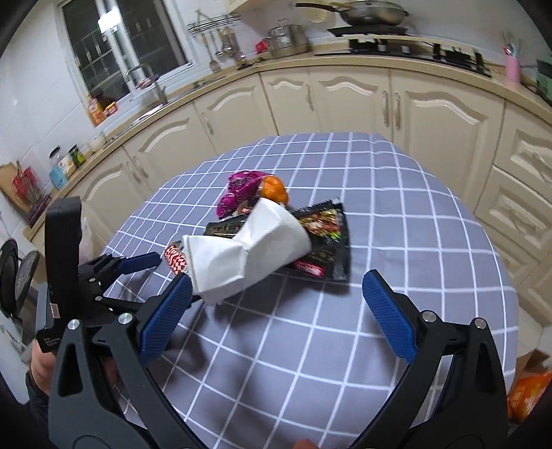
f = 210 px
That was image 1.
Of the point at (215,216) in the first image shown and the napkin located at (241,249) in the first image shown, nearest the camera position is the napkin located at (241,249) in the first image shown.
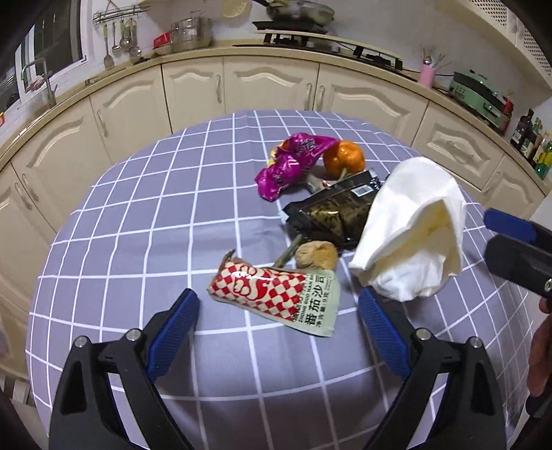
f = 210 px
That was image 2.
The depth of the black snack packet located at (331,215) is 0.134 m.
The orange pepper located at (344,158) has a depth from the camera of 0.164 m.
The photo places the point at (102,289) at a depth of 0.109 m.
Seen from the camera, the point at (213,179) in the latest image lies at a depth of 0.181 m.
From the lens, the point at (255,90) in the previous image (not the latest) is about 1.102 m away.
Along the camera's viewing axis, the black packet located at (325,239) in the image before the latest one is 0.179 m out.
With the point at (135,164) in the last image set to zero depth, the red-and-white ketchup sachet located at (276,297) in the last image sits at -0.089 m.
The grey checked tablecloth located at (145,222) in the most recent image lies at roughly 0.148 m from the camera.
